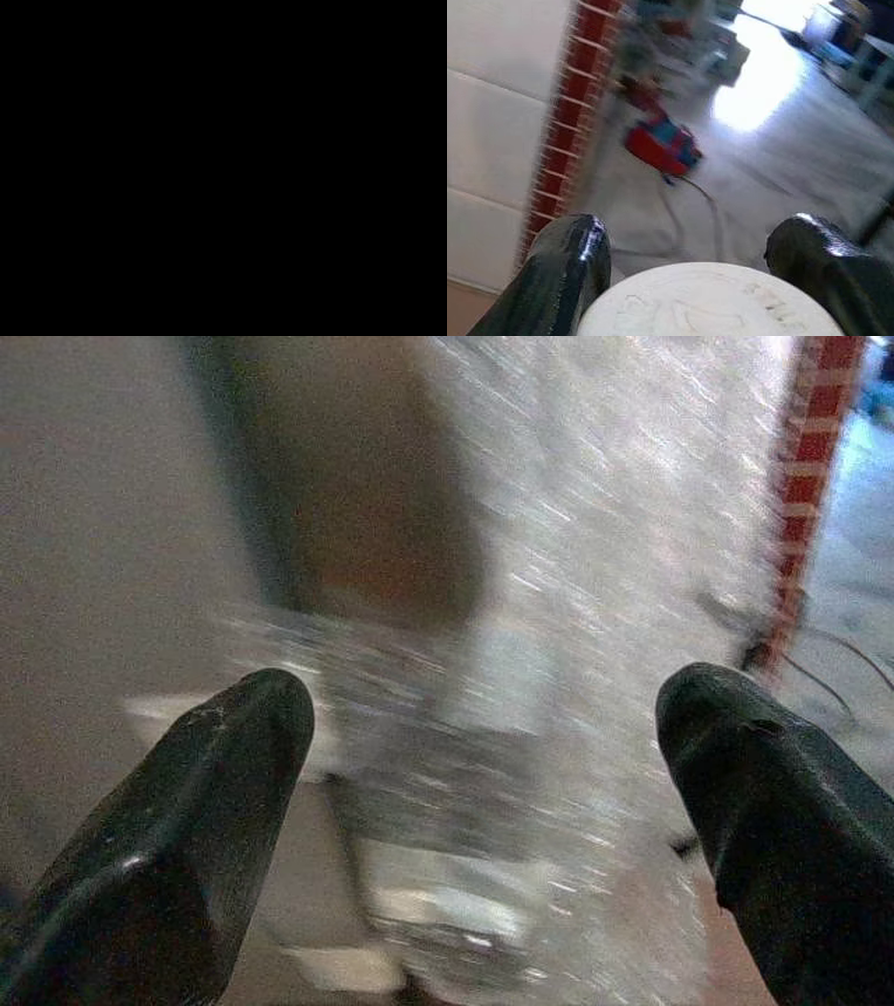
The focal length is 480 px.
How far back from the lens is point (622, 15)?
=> Roughly 69.2 centimeters.
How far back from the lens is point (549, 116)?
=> Roughly 76.6 centimeters.
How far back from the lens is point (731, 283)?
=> Roughly 7.3 centimeters.
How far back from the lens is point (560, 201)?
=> Roughly 83.5 centimeters.
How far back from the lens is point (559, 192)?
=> Roughly 82.7 centimeters.
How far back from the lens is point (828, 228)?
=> Roughly 9.1 centimeters.
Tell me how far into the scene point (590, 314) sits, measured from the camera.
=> Roughly 6.5 centimeters.
